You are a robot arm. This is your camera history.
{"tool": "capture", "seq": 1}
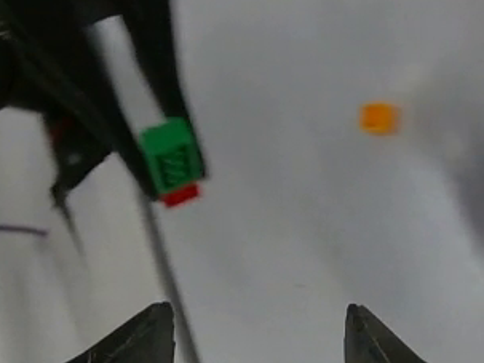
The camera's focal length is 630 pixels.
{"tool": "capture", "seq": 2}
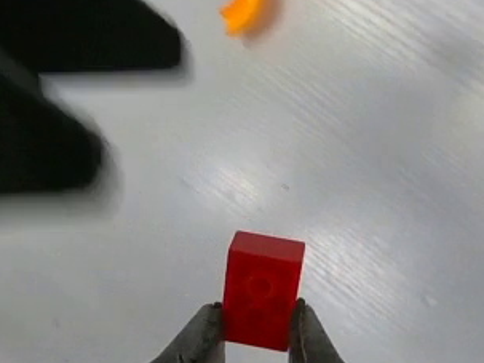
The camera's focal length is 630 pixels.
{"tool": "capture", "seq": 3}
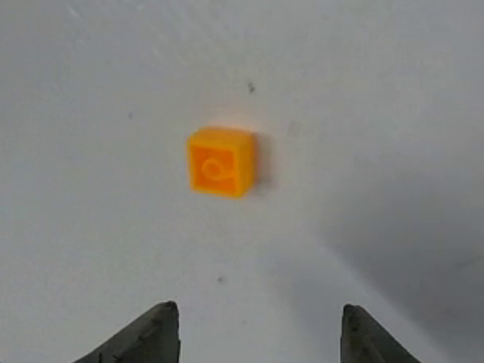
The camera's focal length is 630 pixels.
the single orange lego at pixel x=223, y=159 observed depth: 17.4 centimetres
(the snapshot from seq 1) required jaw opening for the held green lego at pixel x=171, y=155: 1.8 centimetres
